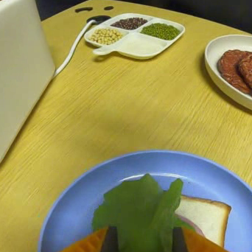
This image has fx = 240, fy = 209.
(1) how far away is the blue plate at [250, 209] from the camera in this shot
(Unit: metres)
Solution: 0.185 metres
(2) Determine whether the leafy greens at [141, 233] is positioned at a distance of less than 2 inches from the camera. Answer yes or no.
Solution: no
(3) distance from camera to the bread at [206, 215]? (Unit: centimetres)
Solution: 18.4 centimetres
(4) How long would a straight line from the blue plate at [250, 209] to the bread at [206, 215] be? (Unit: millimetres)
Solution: 44 millimetres
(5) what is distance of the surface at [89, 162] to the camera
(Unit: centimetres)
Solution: 25.6 centimetres
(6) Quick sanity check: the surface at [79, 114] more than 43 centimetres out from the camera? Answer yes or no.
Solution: no
